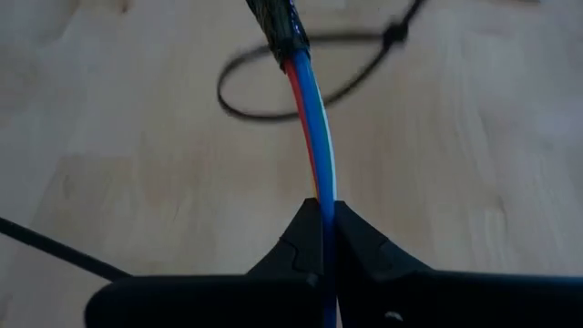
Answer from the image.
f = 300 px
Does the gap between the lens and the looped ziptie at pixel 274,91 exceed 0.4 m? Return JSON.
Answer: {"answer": false}
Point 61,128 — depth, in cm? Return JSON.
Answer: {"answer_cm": 19}
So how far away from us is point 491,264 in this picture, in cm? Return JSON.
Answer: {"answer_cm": 16}
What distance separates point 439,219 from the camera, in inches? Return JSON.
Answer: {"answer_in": 7}
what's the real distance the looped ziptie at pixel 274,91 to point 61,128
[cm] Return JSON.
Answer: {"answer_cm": 14}
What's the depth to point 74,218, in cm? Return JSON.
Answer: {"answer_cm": 17}
